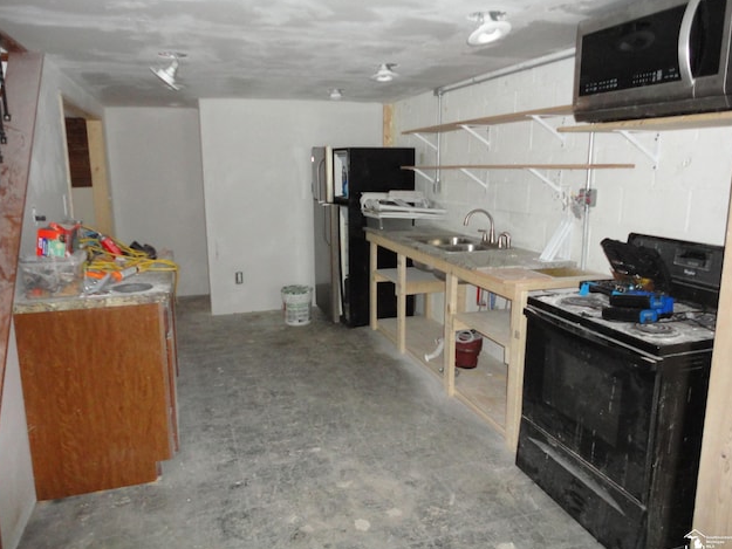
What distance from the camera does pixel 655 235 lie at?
98.4 inches

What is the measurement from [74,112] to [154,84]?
0.81 metres

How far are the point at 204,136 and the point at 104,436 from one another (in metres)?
3.37

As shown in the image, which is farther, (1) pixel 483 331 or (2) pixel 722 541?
(1) pixel 483 331

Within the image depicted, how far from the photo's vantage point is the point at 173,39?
8.85 ft

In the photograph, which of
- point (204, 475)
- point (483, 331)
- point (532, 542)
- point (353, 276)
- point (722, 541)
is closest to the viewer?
point (722, 541)

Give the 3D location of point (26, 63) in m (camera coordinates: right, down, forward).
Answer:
(-1.88, -1.17, 2.86)

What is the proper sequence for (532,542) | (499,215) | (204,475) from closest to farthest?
1. (532,542)
2. (204,475)
3. (499,215)

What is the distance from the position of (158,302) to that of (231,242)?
2.97 metres

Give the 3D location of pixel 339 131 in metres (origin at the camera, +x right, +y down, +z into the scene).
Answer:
(-0.28, -1.48, 5.36)

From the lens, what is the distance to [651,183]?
2.52 metres

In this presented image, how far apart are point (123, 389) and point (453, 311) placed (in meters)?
1.90

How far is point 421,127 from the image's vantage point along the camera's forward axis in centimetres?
481

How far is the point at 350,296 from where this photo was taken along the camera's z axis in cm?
473

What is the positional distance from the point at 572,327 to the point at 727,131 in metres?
1.03

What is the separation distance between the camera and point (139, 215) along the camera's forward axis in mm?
5745

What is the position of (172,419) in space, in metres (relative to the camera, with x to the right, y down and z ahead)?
(-1.00, 0.75, 2.69)

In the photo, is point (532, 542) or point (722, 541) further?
point (532, 542)

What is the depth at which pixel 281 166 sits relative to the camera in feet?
17.3

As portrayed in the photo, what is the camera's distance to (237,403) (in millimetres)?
3303

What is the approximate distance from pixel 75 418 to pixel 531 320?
2110 millimetres

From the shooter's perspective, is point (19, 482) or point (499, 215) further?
point (499, 215)

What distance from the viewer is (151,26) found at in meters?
2.44
